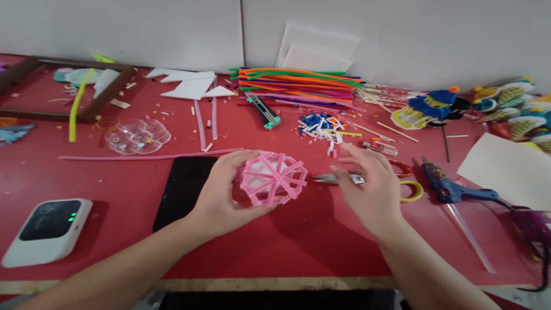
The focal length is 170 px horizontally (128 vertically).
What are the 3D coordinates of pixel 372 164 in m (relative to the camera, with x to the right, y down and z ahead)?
(0.118, 0.016, 0.206)

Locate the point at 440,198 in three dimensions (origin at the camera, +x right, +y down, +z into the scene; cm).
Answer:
(31.3, 10.9, 31.9)

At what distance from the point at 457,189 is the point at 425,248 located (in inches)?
8.49

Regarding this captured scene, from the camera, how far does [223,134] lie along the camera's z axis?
0.35 m

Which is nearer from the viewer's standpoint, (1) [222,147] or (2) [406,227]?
(2) [406,227]

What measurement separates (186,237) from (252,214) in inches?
3.15

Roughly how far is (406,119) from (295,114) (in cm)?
28.4

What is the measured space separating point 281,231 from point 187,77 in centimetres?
50.1

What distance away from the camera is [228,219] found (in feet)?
0.60

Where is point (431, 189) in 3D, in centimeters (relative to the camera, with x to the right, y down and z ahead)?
(30.8, 9.1, 33.2)

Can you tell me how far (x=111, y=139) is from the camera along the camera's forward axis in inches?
12.16

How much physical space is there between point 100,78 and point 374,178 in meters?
0.58

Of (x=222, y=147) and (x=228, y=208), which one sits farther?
(x=222, y=147)

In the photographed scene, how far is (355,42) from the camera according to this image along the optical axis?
370 mm

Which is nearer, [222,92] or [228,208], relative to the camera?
[228,208]

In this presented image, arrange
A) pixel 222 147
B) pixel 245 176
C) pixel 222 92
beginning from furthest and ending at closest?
pixel 222 92 > pixel 222 147 > pixel 245 176

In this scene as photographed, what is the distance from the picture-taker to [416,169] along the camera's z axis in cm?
35.4

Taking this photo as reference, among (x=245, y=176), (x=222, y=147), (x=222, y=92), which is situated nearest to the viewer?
(x=245, y=176)

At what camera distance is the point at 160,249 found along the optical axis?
0.18m

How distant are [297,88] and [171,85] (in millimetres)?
313

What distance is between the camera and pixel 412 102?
377 millimetres

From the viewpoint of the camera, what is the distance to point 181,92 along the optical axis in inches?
15.45

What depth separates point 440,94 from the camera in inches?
13.67
